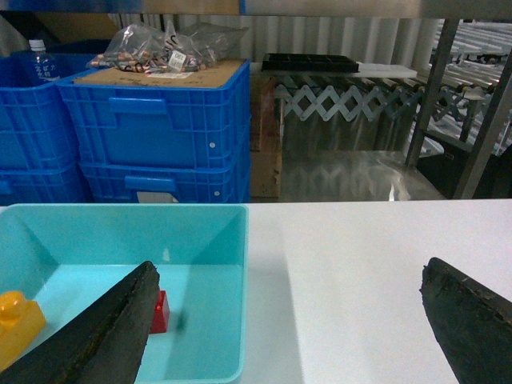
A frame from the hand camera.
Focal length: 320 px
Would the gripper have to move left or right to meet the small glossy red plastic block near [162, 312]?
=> left
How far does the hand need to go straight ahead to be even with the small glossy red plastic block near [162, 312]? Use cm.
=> 16.7 cm
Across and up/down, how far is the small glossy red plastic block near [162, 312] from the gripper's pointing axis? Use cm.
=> left by 11.9 cm, down by 21.6 cm
